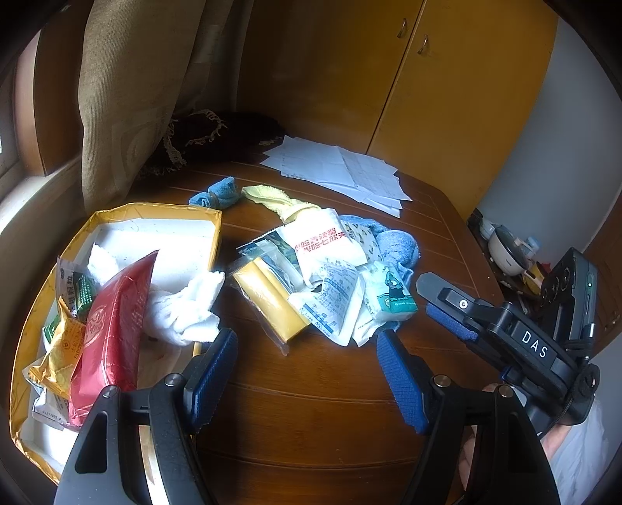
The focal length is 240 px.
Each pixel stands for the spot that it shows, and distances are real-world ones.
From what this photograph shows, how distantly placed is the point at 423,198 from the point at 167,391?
2.076 ft

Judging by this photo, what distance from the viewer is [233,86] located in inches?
18.62

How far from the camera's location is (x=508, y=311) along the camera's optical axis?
8.8 cm

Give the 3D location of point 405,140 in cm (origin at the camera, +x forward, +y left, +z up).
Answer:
(55.6, -27.6, 35.8)

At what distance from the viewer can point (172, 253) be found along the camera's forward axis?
0.242m

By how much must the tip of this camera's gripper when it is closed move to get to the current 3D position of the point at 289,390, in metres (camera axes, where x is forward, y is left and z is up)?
(0.054, 0.015, -0.070)

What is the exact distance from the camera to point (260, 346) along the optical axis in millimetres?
205

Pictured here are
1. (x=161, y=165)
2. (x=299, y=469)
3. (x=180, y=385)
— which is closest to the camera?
(x=180, y=385)

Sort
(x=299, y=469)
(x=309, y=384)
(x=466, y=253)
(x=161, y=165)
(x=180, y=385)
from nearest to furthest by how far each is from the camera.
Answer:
(x=180, y=385) → (x=299, y=469) → (x=309, y=384) → (x=161, y=165) → (x=466, y=253)

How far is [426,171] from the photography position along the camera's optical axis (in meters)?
0.613

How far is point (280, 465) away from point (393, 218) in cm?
42.2

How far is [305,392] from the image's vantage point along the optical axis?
18.7 centimetres

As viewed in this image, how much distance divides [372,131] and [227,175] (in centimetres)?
42.1

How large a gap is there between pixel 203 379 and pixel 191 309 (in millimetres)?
87

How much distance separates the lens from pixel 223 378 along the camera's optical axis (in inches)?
3.54

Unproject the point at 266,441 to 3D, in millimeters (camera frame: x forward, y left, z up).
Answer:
(151, 32, -137)

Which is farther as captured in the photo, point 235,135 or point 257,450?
point 235,135

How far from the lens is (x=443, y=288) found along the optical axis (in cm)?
14.1

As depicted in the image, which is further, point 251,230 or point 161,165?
point 161,165

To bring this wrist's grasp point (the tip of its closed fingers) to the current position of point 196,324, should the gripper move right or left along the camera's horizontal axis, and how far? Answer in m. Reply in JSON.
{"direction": "left", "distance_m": 0.074}

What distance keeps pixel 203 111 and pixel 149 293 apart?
0.429 meters

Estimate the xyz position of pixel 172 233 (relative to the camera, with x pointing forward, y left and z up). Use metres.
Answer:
(0.252, 0.162, 0.042)

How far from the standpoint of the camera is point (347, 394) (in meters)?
0.193

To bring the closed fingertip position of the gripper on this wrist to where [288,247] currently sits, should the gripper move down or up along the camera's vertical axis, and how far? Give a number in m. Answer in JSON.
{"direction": "up", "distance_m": 0.058}

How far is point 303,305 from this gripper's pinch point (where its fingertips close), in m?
0.076

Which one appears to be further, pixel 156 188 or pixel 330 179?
pixel 330 179

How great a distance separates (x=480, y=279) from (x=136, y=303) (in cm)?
52.4
